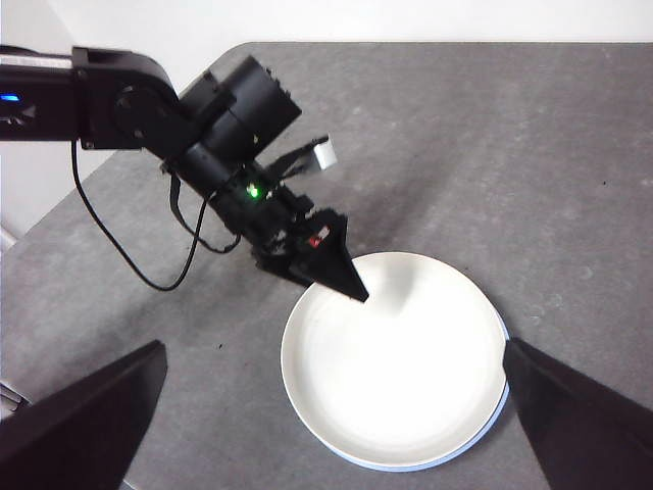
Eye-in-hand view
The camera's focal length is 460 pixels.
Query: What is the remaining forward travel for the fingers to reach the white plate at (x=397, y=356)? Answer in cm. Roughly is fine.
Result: 26
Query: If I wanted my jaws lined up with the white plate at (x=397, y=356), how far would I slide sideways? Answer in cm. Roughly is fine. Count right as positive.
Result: +6
